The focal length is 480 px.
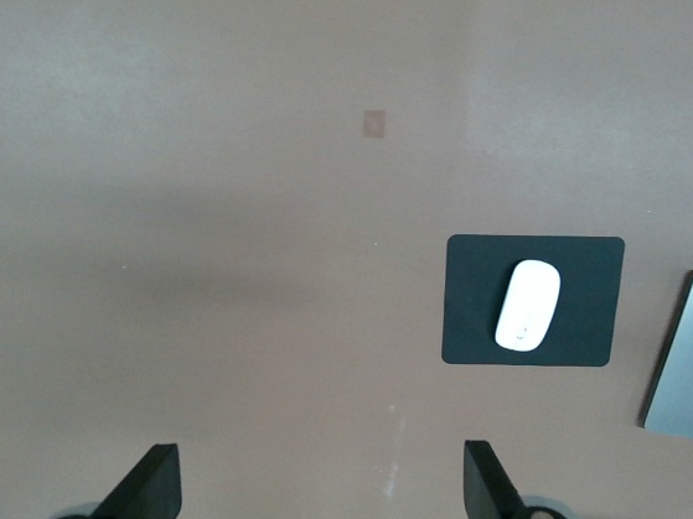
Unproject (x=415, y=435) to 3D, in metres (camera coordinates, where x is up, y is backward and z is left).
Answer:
(-0.230, -0.619, -0.091)

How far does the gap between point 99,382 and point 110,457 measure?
0.366 feet

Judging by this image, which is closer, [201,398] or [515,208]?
[515,208]

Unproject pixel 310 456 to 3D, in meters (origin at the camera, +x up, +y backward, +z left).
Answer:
(-0.262, -0.632, 0.048)

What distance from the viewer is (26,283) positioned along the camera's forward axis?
601 millimetres

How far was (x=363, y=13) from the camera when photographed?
1.701 feet

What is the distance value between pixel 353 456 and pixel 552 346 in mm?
292

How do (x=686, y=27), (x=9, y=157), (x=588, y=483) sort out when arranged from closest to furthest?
(x=686, y=27), (x=9, y=157), (x=588, y=483)

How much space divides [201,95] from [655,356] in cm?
62.5

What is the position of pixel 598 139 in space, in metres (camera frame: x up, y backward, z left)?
(0.135, -0.533, -0.282)

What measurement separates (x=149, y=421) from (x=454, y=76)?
1.880 ft

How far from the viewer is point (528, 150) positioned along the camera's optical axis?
54.0cm

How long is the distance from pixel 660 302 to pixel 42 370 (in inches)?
30.77

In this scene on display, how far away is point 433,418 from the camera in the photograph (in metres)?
0.613

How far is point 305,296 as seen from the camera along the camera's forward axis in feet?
1.928

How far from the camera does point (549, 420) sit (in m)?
0.606

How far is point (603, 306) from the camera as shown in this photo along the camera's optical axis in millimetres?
573

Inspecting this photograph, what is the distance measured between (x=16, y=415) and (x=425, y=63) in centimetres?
68.5

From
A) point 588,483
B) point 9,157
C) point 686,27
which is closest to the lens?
point 686,27

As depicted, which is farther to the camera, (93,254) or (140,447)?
(140,447)

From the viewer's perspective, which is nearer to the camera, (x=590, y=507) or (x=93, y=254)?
(x=93, y=254)

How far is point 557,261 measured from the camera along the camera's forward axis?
1.852 feet

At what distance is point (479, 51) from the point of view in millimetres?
521
